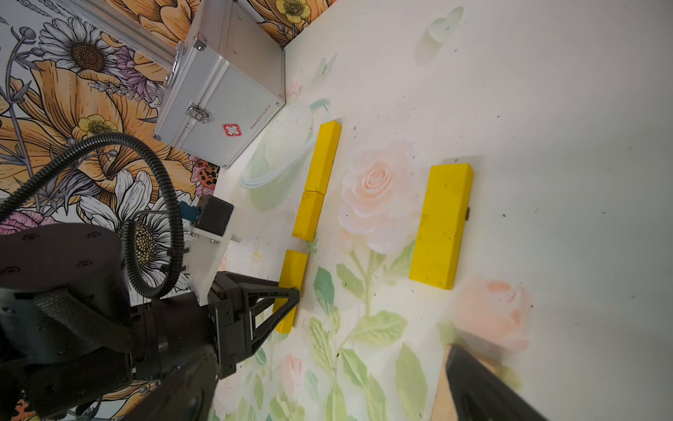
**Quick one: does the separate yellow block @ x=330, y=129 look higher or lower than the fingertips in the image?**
In the image, the separate yellow block @ x=330, y=129 appears higher than the fingertips.

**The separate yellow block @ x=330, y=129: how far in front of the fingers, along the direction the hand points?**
The separate yellow block @ x=330, y=129 is 27.4 cm ahead.

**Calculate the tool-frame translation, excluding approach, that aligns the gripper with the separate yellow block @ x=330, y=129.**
Move the gripper 0.2 cm to the left and 4.7 cm up.

